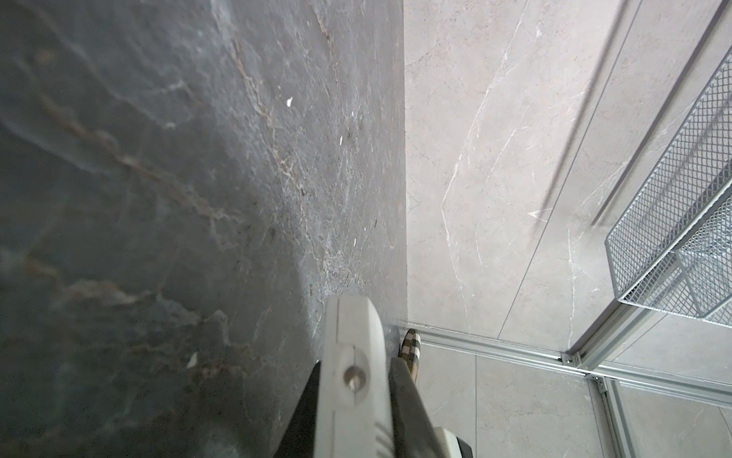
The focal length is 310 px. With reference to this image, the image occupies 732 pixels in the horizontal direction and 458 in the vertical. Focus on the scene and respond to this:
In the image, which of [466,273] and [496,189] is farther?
[466,273]

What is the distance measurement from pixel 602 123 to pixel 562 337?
21.30 inches

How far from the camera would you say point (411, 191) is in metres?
0.518

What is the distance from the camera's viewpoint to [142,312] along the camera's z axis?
0.062 meters

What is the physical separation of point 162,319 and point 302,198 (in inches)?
2.72

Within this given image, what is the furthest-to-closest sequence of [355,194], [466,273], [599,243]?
[466,273] → [599,243] → [355,194]

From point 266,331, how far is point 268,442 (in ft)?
0.143

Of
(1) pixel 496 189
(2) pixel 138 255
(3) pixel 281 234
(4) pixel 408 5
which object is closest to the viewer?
(2) pixel 138 255

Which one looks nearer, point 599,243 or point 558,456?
point 599,243

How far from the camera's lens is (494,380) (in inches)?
31.47

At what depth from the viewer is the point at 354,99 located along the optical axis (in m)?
0.178

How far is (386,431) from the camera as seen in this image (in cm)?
7.0

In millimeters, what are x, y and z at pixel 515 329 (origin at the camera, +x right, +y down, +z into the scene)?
(360, 223, 766)

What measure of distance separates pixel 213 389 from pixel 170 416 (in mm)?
14

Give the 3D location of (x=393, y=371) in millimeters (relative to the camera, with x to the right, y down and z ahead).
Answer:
(8, 37, 90)

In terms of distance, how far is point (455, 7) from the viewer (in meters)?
0.315

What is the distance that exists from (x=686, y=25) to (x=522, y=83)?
0.468ft

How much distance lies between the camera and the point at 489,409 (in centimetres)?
76.3

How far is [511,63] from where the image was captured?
1.129 feet

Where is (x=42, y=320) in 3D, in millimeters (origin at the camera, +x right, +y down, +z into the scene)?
(-48, 13, 46)

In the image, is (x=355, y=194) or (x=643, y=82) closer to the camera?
(x=355, y=194)

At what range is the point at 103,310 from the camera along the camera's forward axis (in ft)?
0.180

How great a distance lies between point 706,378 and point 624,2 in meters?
0.835
